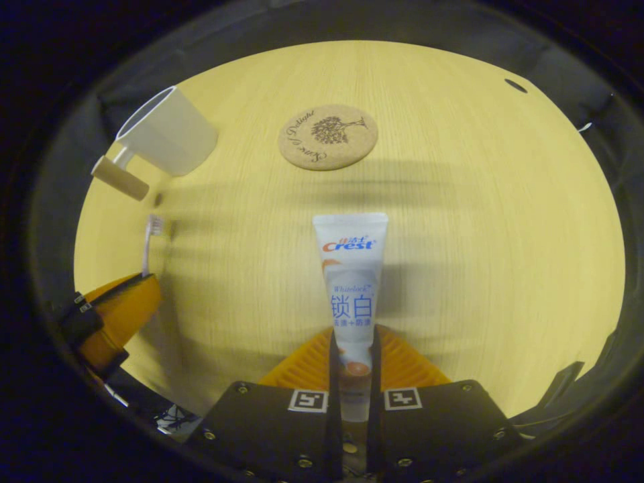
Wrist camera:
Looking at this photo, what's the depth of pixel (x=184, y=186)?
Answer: The camera is 18.0 cm from pixel (x=184, y=186).
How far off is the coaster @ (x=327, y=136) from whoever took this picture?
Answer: Roughly 16.2 cm.
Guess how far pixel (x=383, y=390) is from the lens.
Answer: 6.5 cm from the camera.
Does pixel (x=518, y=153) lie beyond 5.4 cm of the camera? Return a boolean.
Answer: true
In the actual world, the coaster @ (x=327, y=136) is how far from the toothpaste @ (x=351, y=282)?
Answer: The distance is about 13.8 cm.
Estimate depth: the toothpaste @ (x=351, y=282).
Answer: Depth: 10.2 cm.
